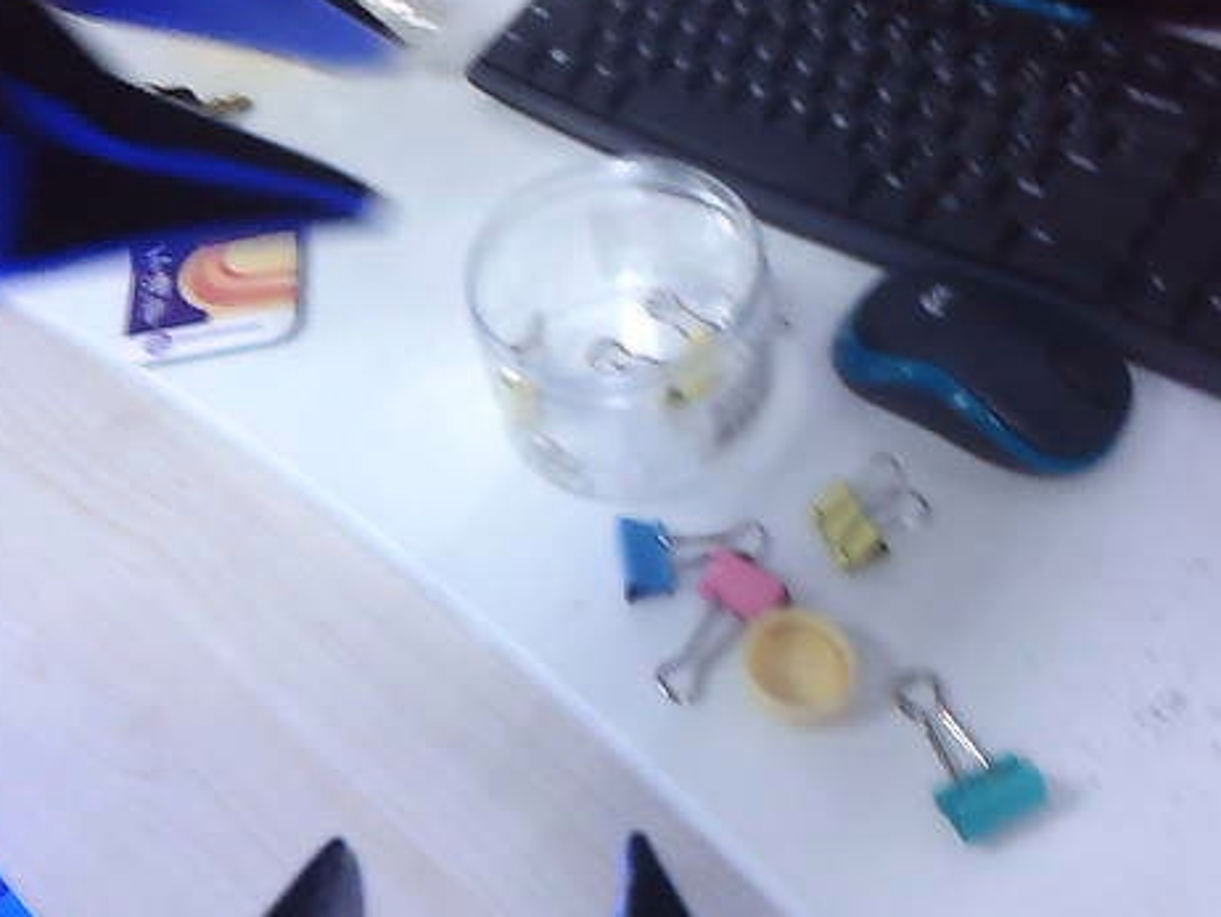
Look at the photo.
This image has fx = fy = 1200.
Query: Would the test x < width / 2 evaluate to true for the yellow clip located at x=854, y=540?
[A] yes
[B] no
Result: [B]
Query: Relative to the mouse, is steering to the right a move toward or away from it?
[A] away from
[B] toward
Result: [B]
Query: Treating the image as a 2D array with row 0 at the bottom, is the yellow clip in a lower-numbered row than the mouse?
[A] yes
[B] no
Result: [A]
